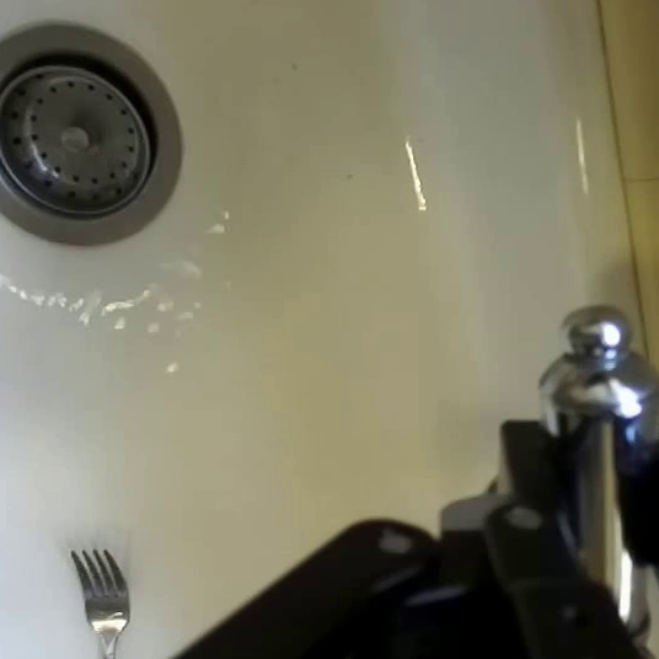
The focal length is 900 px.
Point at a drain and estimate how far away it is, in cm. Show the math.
Location: (67, 106)
Edge pixels: (70, 25), (70, 244)
Size in pixels = 244 - 25 = 219 px
True size ~ 11.9 cm
Distance from the camera = focal length * true size / size in pixels = 900 * 11.9 / 219 = 48.9 cm
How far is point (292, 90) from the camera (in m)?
0.51
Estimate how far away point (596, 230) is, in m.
0.41
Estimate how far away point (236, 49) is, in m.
0.50
